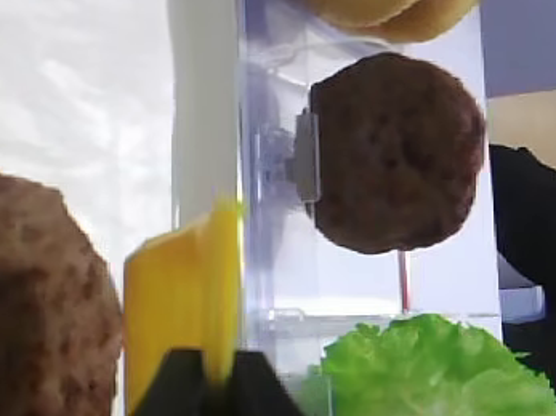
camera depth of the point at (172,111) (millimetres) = 298
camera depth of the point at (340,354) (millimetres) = 350
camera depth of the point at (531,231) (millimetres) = 1518
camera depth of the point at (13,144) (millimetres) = 231
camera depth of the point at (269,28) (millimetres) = 370
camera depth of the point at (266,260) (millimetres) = 356
